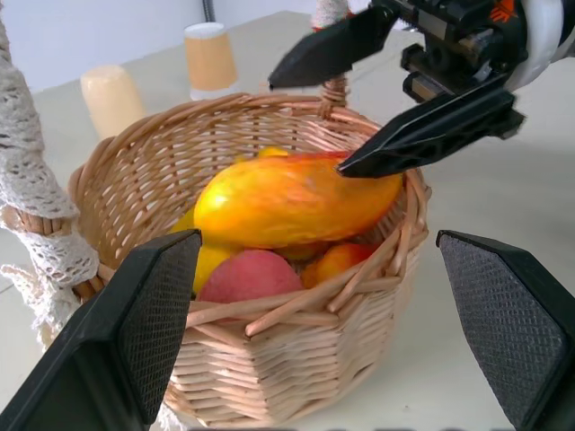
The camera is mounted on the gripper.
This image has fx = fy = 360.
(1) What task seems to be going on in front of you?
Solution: A robot gripper seems to be picking up fruit from, or placing it into, a container.
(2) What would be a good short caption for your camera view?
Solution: Robot gripper reaching for basketed fruit
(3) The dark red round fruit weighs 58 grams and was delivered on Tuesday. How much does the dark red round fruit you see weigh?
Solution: It weighs 58 grams.
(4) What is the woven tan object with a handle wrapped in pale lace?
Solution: It is a wicker basket.
(5) quick q: the wicker basket near (x=296, y=359) farther from cam than the mango near (x=296, y=197)? Write 1 for yes and 0 for no.
Solution: 0
